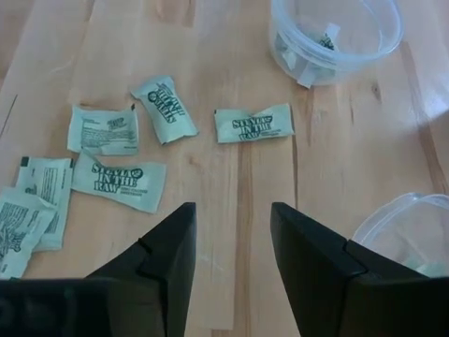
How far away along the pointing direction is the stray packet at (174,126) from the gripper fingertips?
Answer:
11.9cm
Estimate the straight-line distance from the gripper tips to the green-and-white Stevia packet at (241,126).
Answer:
13.4cm
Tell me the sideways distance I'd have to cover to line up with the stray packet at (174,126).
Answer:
left by 3.8cm
